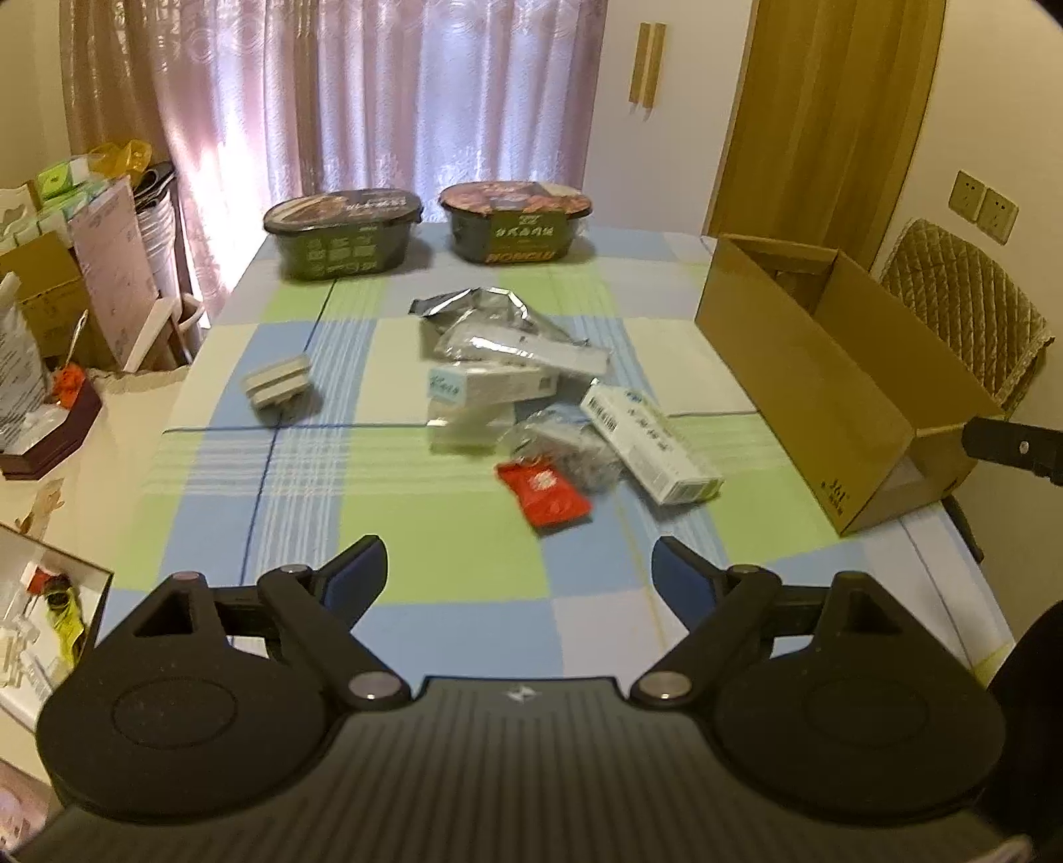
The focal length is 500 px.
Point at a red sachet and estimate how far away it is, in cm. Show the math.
Location: (542, 492)
Opposite edges: (518, 506), (563, 476)
Span in pixels = √((563 - 518)² + (506 - 476)²) = 54 px
Physical span ≈ 4.2 cm
Distance = focal length × physical span / span in pixels = 500 × 4.2 / 54 = 38.9 cm
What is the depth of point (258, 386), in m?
0.374
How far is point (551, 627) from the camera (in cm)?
30.5
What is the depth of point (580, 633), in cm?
30.3
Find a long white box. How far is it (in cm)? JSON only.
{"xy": [492, 386], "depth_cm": 38.6}
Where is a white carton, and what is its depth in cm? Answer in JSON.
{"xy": [648, 442], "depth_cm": 37.4}
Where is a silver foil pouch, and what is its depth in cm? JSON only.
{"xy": [484, 311], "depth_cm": 46.1}
